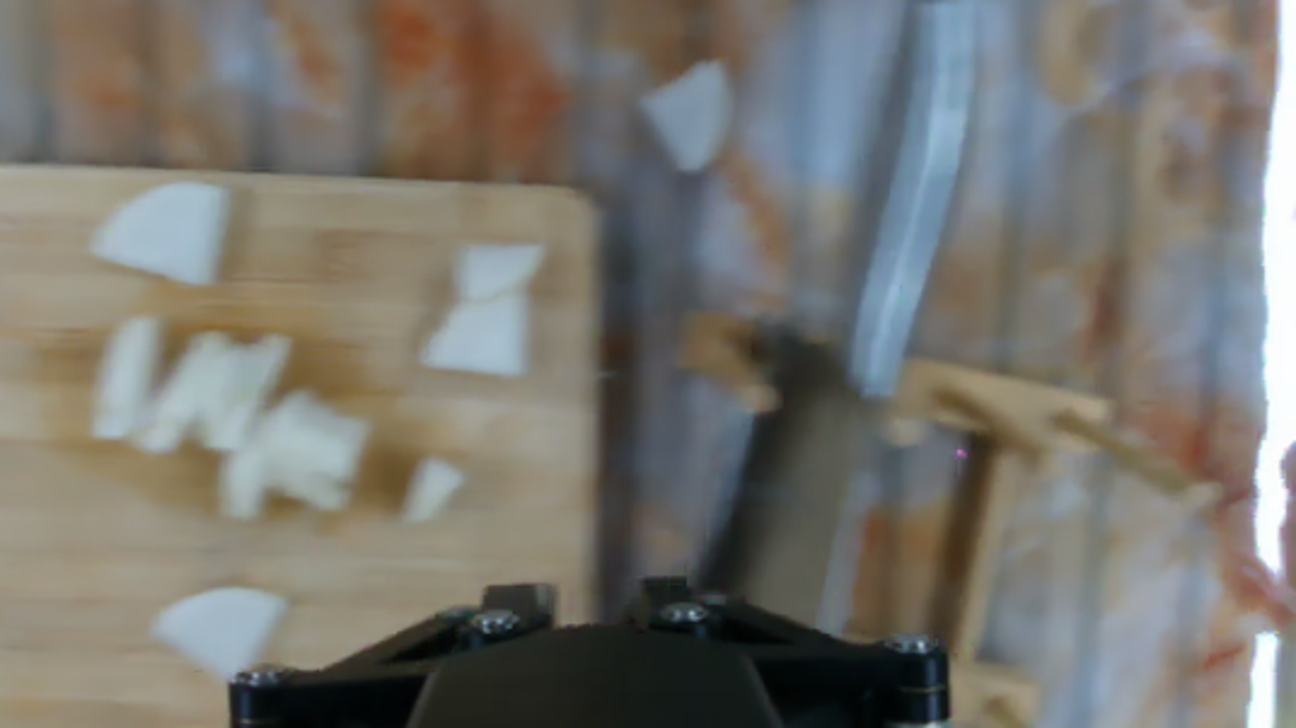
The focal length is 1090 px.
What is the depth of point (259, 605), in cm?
40.9
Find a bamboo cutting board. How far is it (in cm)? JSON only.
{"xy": [13, 535], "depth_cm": 40.4}
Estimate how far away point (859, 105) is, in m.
0.406
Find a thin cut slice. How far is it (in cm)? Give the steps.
Pixel: (479, 344)
Edge pixels: (434, 333), (528, 333)
Size in the image = 528 - 434 = 94 px
Actual size ≈ 3.4 cm
Distance from the camera = focal length * actual size / size in the image = 1090 * 3.4 / 94 = 39.4 cm
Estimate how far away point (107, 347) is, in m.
0.396
